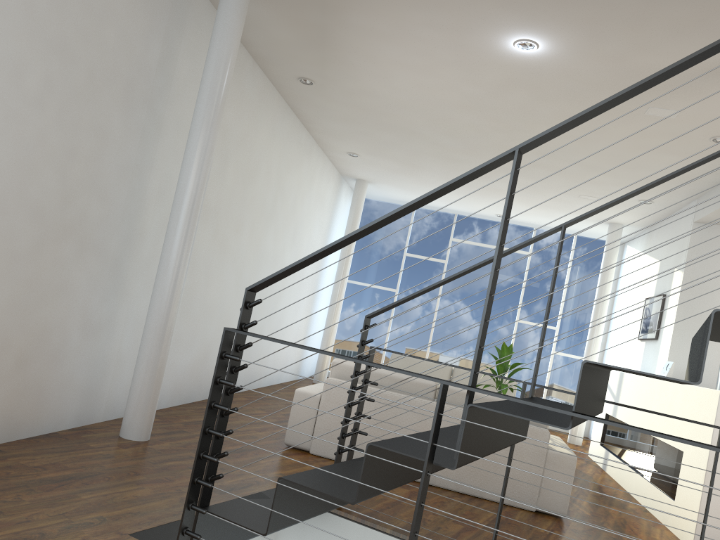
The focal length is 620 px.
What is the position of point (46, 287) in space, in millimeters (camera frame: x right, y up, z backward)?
(-1346, -4, -2672)

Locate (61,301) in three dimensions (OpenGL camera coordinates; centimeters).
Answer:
(-134, -7, -279)

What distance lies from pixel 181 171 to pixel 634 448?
3.74m

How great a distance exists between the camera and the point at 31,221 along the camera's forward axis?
8.25 feet

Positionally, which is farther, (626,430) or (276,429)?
(626,430)

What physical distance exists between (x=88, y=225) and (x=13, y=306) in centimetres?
53

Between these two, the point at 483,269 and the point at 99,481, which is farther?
the point at 483,269

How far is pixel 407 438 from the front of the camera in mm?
1847

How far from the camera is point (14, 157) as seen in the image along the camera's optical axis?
236cm

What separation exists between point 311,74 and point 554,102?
1.64m

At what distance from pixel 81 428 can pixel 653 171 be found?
4333 mm

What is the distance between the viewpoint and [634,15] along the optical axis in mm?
2801

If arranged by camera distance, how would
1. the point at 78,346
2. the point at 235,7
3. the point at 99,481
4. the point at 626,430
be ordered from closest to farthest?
1. the point at 99,481
2. the point at 78,346
3. the point at 235,7
4. the point at 626,430

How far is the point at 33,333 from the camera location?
8.70ft

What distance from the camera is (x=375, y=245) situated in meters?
8.20

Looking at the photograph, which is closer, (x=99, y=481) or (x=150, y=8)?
(x=99, y=481)

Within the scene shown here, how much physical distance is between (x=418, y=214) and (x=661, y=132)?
427cm

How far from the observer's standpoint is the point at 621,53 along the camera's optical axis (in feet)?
10.3

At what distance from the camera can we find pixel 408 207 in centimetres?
172

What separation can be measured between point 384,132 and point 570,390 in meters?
4.23

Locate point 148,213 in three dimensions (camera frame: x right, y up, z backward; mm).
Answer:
(-1136, 392, -3352)

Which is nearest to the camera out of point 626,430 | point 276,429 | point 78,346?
point 78,346

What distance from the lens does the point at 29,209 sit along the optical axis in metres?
2.49
